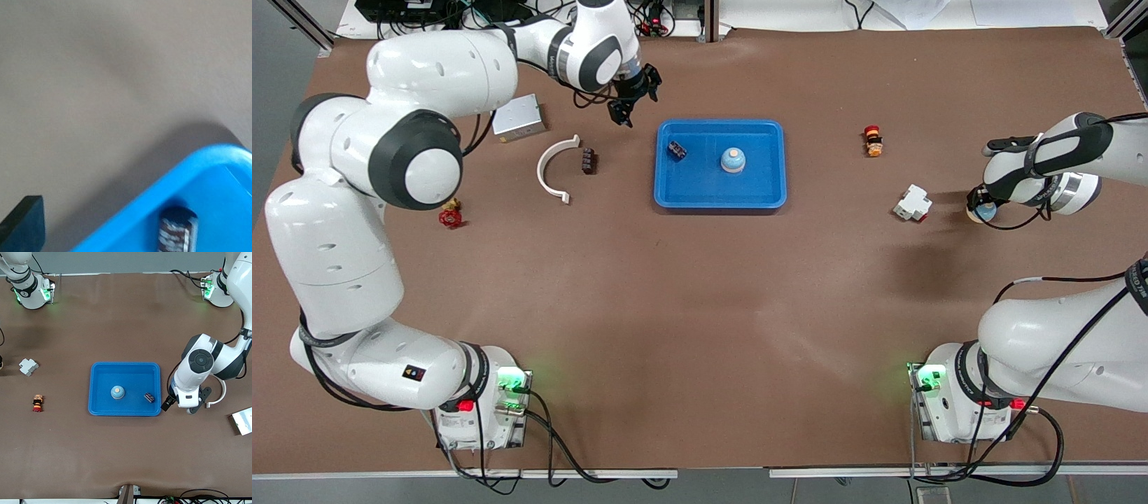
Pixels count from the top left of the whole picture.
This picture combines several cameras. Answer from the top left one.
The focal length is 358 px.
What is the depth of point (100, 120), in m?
0.263
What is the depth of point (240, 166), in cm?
24.4
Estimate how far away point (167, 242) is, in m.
0.251
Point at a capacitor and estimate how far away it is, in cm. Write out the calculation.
Pixel: (175, 243)
Endpoints: (156, 242), (194, 246)
Span in the image = √((194 - 156)² + (246 - 242)²) = 38 px
True span ≈ 2.8 cm
Depth = focal length · true span / span in the image = 358 · 2.8 / 38 = 26.4 cm
